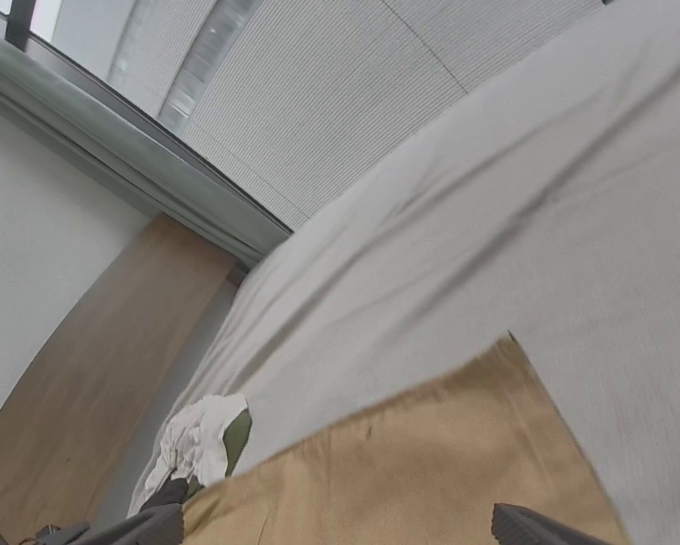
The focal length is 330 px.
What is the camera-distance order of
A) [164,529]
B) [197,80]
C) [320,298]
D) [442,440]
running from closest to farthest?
[164,529]
[442,440]
[320,298]
[197,80]

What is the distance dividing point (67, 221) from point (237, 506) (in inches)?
52.79

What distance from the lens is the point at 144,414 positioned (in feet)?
2.933

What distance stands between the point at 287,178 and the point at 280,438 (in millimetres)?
1047

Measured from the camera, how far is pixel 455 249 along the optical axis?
362 mm

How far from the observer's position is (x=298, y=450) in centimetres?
31.6

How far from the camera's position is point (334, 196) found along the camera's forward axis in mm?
1145

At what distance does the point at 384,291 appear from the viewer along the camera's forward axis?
419 mm

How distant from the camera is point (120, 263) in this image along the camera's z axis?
3.642 feet

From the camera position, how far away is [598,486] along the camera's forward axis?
115 millimetres

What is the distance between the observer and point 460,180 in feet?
1.548

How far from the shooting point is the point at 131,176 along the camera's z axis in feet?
3.879

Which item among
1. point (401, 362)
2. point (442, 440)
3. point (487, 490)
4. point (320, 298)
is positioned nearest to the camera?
point (487, 490)

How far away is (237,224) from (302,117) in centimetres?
47.4

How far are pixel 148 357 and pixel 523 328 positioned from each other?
112.1 cm

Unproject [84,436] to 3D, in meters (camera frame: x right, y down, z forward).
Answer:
(-0.761, 0.445, 0.745)

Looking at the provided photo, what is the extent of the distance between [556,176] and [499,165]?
4.52 inches

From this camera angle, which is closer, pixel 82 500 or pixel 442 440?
pixel 442 440

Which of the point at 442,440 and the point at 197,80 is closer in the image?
the point at 442,440

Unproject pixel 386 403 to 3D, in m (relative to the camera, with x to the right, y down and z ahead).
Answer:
(0.041, 0.112, 0.273)

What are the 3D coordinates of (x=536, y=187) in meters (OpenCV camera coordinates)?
(0.202, -0.095, 0.321)

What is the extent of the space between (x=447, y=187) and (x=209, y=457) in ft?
1.835

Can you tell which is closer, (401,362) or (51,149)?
(401,362)
